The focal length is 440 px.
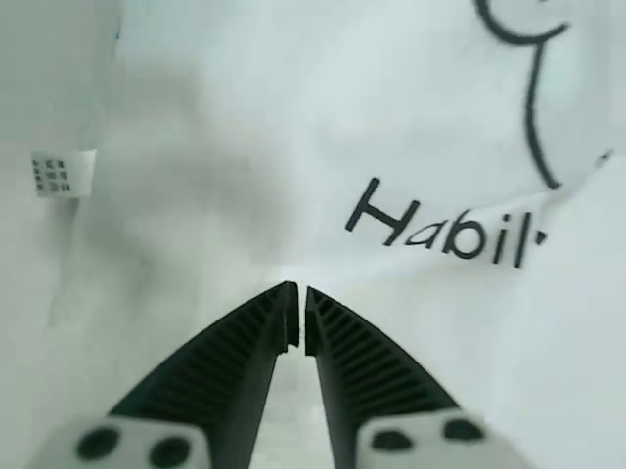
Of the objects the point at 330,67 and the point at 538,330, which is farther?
the point at 538,330

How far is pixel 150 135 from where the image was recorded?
0.160 meters

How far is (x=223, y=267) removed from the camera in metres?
0.177

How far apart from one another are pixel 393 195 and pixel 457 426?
10.9 cm

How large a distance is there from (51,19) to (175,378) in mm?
127

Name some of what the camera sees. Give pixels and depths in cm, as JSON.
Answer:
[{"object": "white shirt", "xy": [293, 148], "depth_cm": 16.7}, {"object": "small care label", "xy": [56, 171], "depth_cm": 16.3}]

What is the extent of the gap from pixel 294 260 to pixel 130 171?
7.1 centimetres

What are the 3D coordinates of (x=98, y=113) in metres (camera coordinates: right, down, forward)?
(-0.079, -0.043, 0.156)

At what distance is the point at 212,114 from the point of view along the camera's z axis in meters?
0.160

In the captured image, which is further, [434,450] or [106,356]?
[106,356]

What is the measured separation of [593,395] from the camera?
0.207 m

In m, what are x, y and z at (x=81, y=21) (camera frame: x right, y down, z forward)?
(-0.078, -0.070, 0.144)

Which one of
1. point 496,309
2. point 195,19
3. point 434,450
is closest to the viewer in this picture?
point 434,450

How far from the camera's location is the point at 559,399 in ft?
0.683

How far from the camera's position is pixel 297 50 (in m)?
0.152

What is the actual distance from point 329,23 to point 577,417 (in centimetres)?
20.9

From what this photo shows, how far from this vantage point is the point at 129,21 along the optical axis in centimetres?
14.5

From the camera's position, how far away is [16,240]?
0.569 feet
